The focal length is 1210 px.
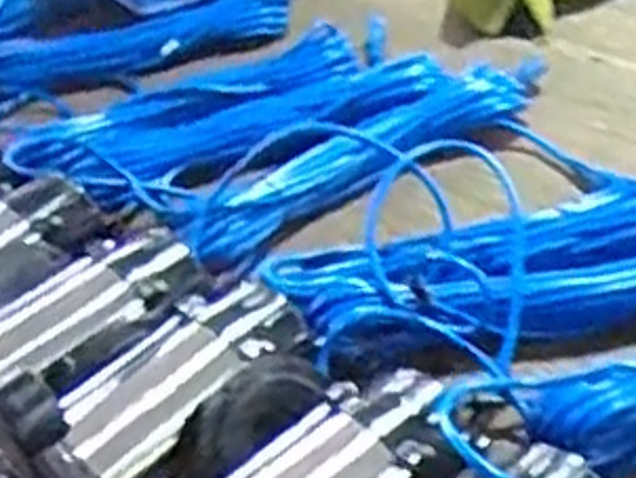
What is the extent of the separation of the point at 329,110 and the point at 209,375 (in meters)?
0.39

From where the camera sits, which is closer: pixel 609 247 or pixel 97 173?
pixel 609 247

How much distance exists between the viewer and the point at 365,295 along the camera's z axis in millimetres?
937

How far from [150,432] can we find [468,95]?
503 millimetres

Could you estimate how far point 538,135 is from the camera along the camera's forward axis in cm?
114.0

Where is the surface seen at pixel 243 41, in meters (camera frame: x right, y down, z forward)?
(-0.083, -0.220, 1.348)

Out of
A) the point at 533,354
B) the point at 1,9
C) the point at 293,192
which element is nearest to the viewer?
the point at 533,354

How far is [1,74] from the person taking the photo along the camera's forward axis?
1.37m

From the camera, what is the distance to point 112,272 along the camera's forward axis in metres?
0.98

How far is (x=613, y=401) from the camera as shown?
796 millimetres

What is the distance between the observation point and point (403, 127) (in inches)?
44.46

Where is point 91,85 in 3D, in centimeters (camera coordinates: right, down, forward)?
(-26.1, -17.7, 140.9)

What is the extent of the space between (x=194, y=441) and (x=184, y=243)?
0.772 ft

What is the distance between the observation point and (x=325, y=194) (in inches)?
43.68

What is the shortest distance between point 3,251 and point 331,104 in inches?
14.20

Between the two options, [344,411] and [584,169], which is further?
[584,169]

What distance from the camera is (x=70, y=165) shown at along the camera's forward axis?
3.811 ft

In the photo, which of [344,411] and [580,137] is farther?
[580,137]

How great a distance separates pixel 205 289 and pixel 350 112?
30.8cm

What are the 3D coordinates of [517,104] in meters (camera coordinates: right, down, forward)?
(0.192, -0.130, 1.156)

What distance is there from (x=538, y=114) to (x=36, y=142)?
486mm

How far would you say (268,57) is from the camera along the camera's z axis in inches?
52.31

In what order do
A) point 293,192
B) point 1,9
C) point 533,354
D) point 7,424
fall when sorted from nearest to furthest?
point 7,424, point 533,354, point 293,192, point 1,9
